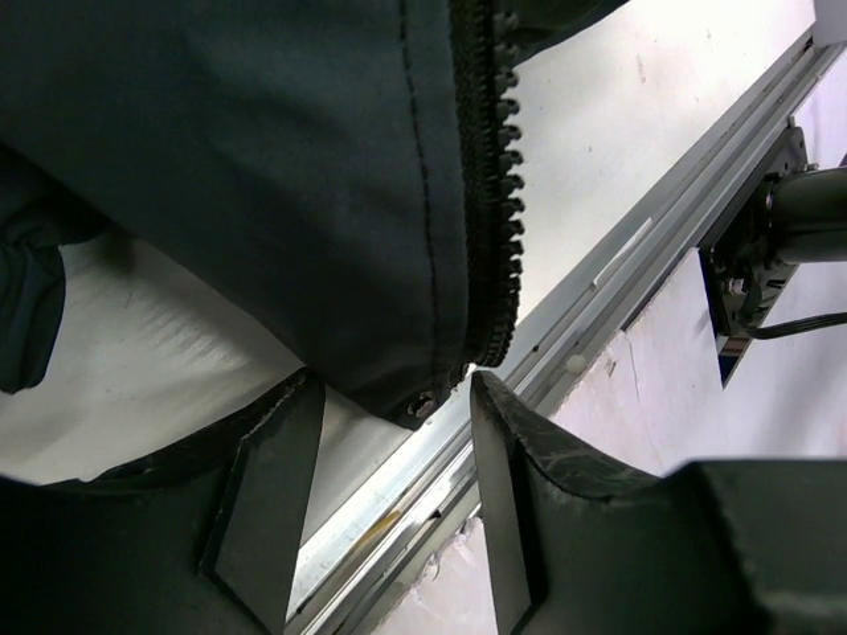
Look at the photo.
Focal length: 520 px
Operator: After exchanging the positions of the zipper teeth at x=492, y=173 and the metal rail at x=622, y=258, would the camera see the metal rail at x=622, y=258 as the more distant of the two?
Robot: no
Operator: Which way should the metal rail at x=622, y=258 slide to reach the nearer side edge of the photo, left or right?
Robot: right
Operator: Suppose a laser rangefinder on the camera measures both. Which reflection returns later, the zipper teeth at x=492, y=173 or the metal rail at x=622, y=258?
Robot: the metal rail
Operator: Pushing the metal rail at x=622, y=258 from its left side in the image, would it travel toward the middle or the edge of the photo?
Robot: the edge
